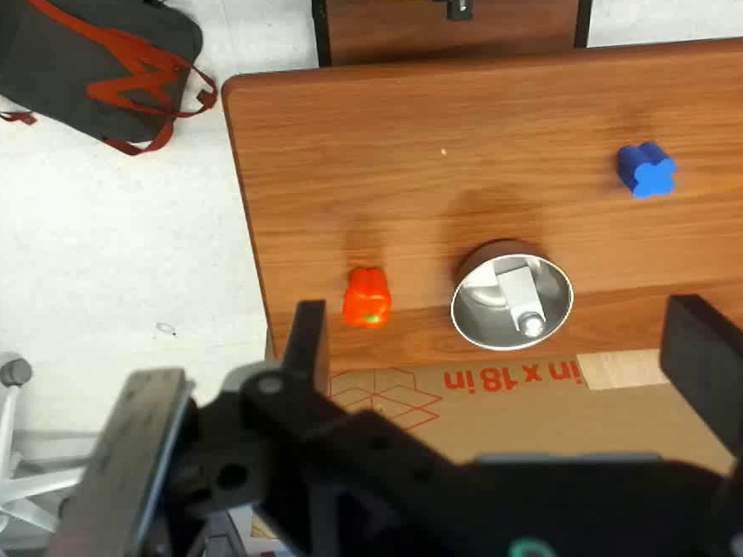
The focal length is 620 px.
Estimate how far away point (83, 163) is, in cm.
135.7
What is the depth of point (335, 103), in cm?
53.9
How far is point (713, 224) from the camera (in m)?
0.626
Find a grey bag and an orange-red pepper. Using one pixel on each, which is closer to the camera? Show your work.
Grey bag: pixel (85, 48), depth ≈ 112.4 cm
Orange-red pepper: pixel (366, 305), depth ≈ 58.8 cm
Depths: 58.8 < 112.4
Closer to the camera: orange-red pepper
